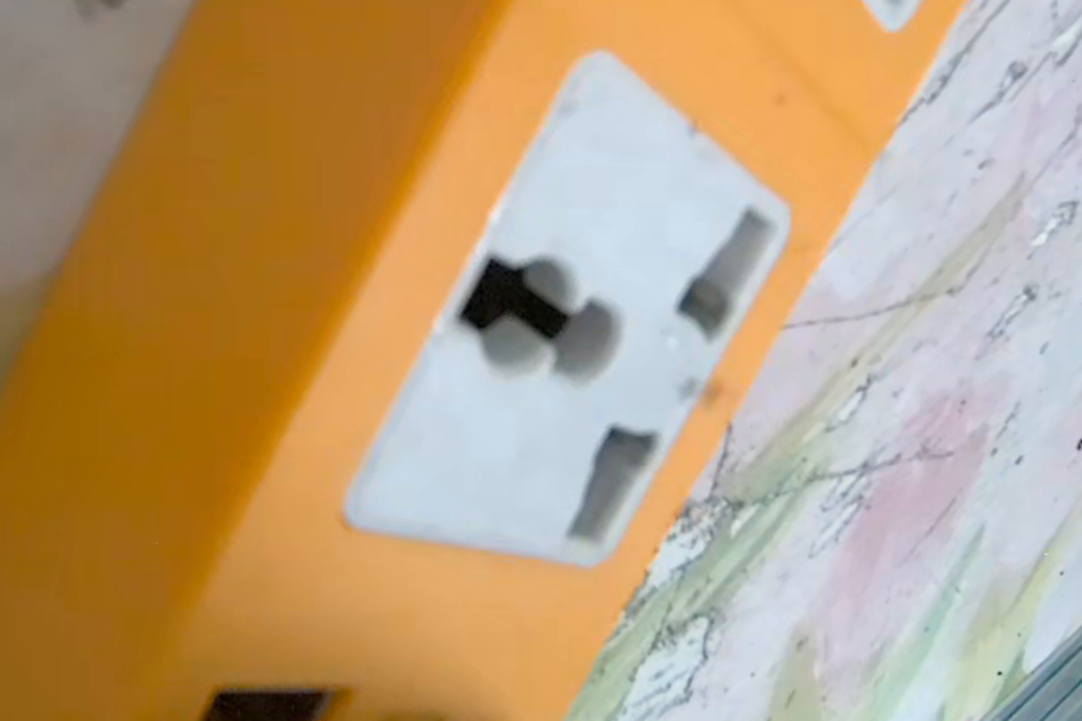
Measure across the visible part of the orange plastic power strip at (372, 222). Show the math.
Physical size ≈ 5.3 cm
Edges: (145, 106), (731, 407)
Size in the image = √((731 − 145)² + (407 − 106)²) = 659 px
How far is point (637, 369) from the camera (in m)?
0.081
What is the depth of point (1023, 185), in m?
0.197
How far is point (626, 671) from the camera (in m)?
0.173
